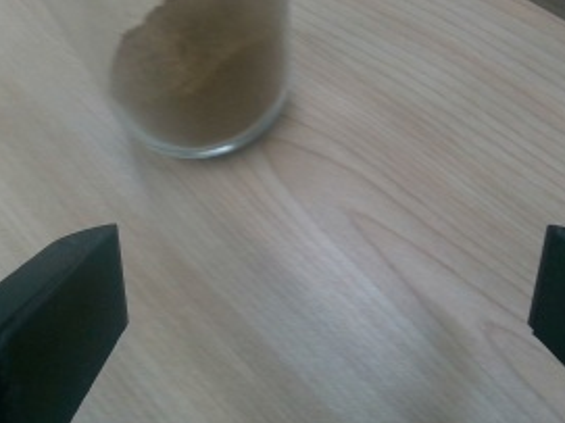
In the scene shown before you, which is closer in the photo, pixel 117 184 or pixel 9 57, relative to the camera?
pixel 117 184

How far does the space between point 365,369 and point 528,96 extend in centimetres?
9.2

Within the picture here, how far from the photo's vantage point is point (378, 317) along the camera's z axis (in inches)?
4.19

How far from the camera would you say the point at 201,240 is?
4.59 inches

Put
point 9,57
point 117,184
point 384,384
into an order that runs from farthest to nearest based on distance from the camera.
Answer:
point 9,57, point 117,184, point 384,384

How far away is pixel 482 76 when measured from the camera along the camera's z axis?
13.5cm

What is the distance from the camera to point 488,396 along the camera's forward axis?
0.098 m

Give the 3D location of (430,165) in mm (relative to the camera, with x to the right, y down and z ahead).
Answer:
(40, -12, 122)

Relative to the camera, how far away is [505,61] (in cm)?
13.7

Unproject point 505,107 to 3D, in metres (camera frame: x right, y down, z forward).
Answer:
(0.064, -0.030, 0.130)

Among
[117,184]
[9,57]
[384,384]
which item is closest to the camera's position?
[384,384]

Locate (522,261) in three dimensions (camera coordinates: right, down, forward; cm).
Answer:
(5.9, 1.2, 10.9)

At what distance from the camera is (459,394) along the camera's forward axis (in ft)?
0.324

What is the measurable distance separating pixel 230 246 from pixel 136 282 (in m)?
0.025

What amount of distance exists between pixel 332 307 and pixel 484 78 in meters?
0.084

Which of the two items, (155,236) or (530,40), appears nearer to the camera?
(155,236)

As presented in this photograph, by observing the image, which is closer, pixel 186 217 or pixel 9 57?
pixel 186 217

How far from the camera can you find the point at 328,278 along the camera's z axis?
0.111m

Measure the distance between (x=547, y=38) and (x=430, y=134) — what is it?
0.179ft

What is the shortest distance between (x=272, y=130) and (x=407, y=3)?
0.067 m

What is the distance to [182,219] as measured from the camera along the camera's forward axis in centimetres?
11.9

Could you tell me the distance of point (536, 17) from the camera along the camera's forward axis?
14.4 centimetres

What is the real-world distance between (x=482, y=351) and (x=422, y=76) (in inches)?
3.14
